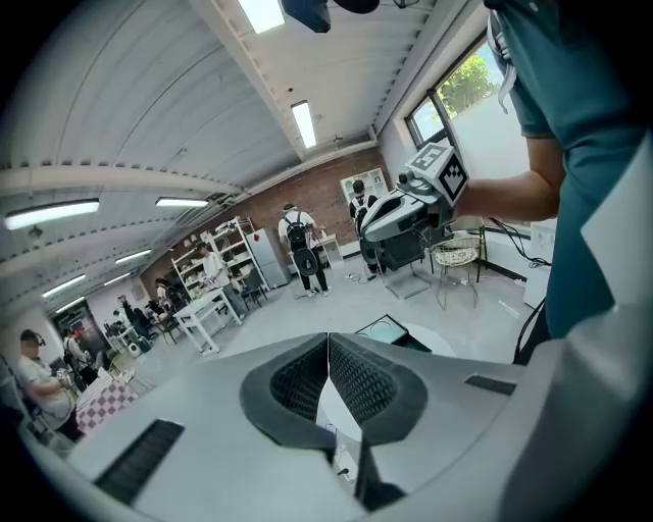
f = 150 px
[request] Straight-line distance, the spot at column 307, row 129 to the box at column 387, row 330?
[reply] ~2.93 meters
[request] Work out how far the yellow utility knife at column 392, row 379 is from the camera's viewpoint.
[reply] This image doesn't seem to have a yellow utility knife in it.
